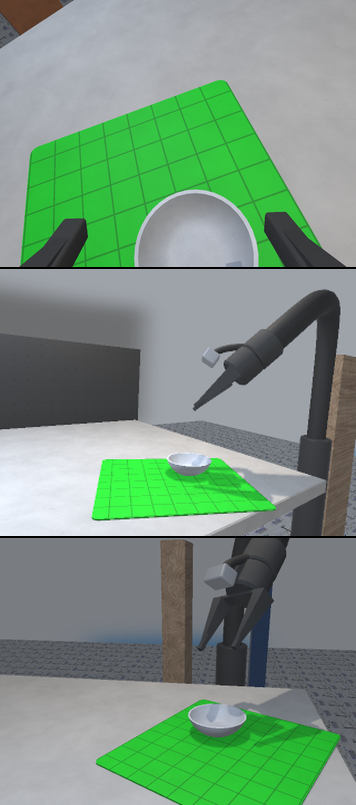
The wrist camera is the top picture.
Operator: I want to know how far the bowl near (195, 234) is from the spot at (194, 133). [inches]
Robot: 4.0 inches
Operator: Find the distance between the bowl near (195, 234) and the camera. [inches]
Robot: 8.0 inches
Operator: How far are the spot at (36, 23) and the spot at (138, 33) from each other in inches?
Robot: 73.1 inches
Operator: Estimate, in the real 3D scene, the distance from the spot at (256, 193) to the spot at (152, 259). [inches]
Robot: 4.0 inches
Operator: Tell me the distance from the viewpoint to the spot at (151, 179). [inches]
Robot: 9.5 inches
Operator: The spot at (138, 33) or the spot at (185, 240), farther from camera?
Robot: The spot at (138, 33)
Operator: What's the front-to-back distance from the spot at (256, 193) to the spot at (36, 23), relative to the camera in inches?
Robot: 62.8 inches
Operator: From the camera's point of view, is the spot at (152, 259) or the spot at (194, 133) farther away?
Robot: The spot at (194, 133)
